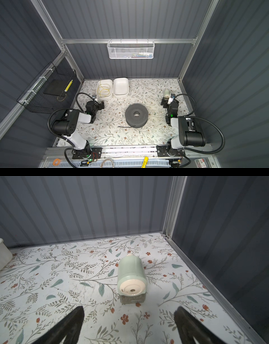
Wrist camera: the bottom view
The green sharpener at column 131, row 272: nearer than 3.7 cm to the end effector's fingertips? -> Nope.
